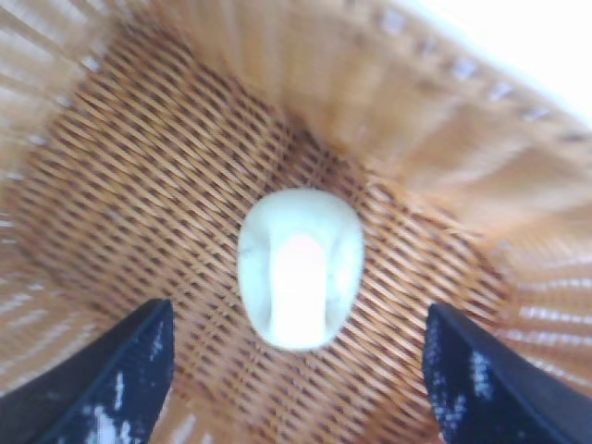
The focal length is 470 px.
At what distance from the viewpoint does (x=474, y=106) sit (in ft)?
0.447

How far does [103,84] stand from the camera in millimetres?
214

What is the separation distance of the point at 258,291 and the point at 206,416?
0.059 meters

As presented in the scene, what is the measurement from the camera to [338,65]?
0.156m

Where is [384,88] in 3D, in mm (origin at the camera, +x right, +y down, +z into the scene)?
(27, -39, 151)

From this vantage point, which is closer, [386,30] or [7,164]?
[386,30]

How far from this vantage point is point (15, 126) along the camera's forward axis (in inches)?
8.08

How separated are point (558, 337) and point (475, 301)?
33 millimetres

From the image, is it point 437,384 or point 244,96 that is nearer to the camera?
point 437,384

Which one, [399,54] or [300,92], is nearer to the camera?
[399,54]

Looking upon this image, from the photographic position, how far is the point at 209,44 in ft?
0.648

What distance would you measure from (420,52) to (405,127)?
35mm

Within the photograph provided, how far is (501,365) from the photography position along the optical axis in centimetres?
8.9

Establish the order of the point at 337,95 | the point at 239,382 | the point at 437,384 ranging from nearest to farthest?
the point at 437,384, the point at 337,95, the point at 239,382

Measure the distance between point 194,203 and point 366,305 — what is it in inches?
3.46

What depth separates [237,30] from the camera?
175 millimetres

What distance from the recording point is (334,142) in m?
0.203

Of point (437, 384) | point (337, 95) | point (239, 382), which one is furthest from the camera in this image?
point (239, 382)

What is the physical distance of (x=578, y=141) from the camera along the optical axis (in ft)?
0.421

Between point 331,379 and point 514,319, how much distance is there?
0.081 m

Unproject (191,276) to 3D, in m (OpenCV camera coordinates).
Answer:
(-0.046, 0.028, 0.206)

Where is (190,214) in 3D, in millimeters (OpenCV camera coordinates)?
(-48, 1, 210)

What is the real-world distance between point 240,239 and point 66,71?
0.350 feet
